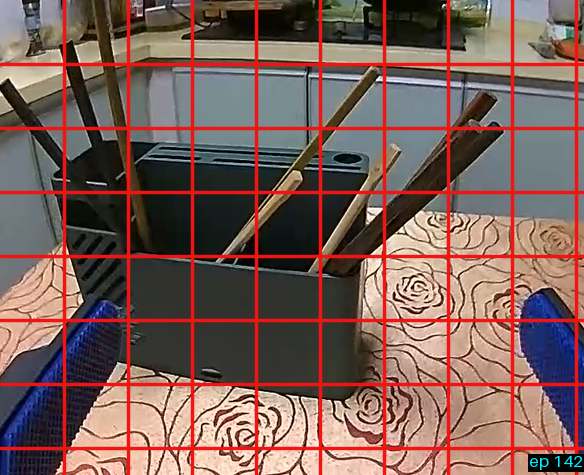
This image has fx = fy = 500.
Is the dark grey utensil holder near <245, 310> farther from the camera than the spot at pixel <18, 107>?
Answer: Yes.
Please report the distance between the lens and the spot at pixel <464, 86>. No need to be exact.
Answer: Somewhere near 1.02 metres.
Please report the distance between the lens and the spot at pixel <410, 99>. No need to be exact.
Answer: 1.07 metres from the camera.
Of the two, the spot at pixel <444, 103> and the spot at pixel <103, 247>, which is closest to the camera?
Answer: The spot at pixel <103, 247> is in front.
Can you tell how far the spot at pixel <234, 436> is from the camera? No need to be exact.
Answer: About 0.32 metres from the camera.
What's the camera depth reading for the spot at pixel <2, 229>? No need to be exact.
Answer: Close to 0.83 metres.
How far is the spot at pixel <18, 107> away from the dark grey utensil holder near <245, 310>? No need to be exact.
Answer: It comes to 0.19 metres.
